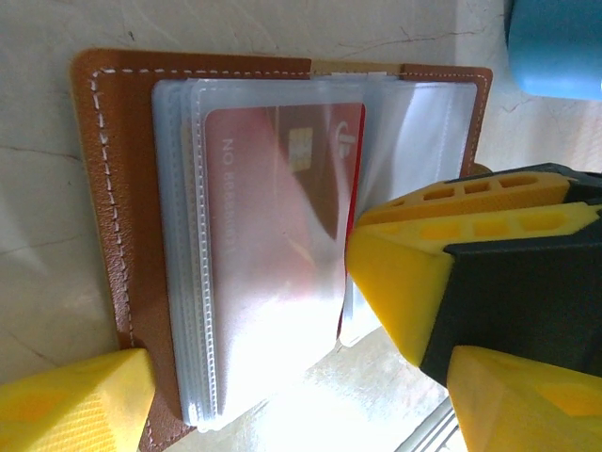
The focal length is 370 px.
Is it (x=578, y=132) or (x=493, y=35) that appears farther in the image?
(x=578, y=132)

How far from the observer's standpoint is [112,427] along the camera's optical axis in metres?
0.07

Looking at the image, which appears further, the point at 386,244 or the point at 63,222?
the point at 386,244

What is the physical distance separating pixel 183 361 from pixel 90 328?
0.077ft

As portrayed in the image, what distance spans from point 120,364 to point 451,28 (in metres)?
0.16

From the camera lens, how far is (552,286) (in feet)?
0.25

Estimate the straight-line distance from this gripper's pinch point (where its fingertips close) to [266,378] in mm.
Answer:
26

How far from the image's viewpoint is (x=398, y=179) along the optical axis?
13.5cm

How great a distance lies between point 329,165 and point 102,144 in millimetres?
58

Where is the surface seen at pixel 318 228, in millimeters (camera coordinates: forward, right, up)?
(109, 7, 0)

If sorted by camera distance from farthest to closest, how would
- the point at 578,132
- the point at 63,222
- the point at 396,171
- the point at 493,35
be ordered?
the point at 578,132, the point at 493,35, the point at 396,171, the point at 63,222

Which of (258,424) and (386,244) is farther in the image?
(258,424)

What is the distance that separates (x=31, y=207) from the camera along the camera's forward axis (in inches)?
2.71

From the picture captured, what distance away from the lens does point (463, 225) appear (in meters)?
0.10

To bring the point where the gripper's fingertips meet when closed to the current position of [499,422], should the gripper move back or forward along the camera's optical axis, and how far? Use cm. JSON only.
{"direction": "back", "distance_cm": 2.1}

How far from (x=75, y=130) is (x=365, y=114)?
7.6 centimetres

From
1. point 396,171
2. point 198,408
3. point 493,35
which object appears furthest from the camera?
point 493,35

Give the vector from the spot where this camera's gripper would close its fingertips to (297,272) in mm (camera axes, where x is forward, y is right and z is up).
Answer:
(16, 0, 22)

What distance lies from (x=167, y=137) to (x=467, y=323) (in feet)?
0.26

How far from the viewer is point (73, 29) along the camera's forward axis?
6.5cm

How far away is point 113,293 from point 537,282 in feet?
0.30

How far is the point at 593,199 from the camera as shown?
9.5 cm

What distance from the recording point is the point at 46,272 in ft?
0.24

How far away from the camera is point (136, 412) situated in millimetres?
86

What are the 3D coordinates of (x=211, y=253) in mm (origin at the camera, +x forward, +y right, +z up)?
(85, -19, -6)

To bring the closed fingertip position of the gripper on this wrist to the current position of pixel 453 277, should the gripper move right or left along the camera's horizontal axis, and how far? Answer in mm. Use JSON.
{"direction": "right", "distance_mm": 36}

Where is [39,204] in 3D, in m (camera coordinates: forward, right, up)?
(0.070, -0.049, 0.004)
